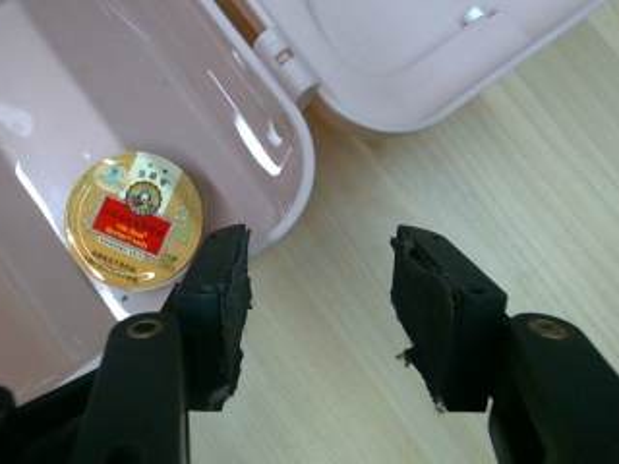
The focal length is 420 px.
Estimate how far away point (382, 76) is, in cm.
13.8
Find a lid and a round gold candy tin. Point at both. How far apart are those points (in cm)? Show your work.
Lid: pixel (405, 57), depth ≈ 14.8 cm
Round gold candy tin: pixel (134, 215), depth ≈ 20.9 cm
Difference in the image plane ≈ 12.9 cm
Depth difference = 20.9 - 14.8 = 6.1 cm
Distance = sqrt(difference in the image plane^2 + depth difference^2) = sqrt(12.9^2 + 6.1^2) = 14.3 cm
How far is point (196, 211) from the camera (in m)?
0.210
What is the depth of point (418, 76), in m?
0.139
